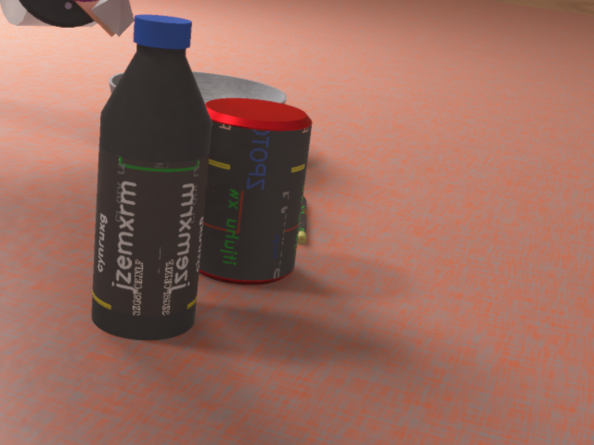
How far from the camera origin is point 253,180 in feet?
1.82

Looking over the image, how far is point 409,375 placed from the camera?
1.614 feet

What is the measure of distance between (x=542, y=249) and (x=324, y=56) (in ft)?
3.16

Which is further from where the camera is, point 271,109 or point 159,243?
point 271,109

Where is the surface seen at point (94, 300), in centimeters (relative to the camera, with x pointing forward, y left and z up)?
(50.4, 11.4, -4.4)

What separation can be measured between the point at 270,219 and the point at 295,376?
127 millimetres

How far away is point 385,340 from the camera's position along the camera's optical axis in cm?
52.9

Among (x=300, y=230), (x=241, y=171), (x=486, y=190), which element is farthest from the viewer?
(x=486, y=190)

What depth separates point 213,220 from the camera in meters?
0.57

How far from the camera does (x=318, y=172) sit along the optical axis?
864mm

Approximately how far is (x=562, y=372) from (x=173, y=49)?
286 mm

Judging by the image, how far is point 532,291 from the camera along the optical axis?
632mm

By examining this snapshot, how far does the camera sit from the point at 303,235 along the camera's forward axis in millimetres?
665

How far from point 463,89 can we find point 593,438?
1.05 m

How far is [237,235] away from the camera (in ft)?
1.86

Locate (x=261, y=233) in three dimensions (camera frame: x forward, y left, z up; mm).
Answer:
(569, 23, -7)

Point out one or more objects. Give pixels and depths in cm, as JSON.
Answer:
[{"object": "pencil", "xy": [303, 223], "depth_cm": 69.2}, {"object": "can", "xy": [253, 190], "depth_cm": 55.8}]

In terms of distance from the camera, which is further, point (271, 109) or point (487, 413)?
point (271, 109)
